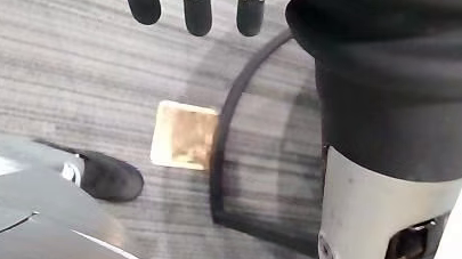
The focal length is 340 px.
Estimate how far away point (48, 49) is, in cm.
50.9
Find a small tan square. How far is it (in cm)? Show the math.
Position in the image: (184, 127)
Opposite edges: (179, 167), (189, 104)
Apparent size = √((189 - 179)² + (167 - 104)²) = 64 px
Actual size ≈ 10.2 cm
Distance = focal length · actual size / apparent size = 340 · 10.2 / 64 = 54.2 cm
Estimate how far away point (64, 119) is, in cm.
49.7
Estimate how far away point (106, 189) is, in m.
0.481
